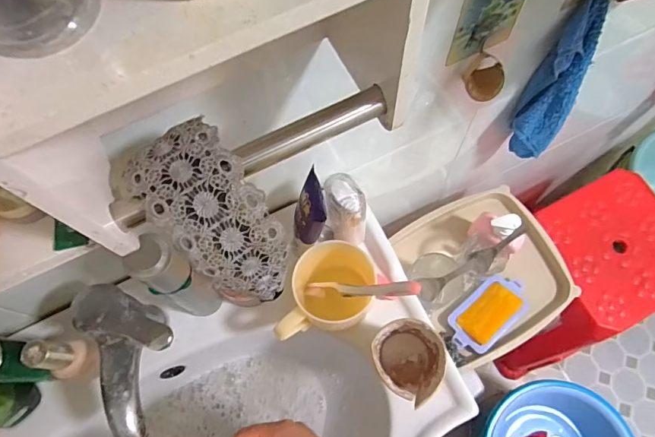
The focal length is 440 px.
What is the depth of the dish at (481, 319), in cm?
72.4
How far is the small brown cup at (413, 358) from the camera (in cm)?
46.6
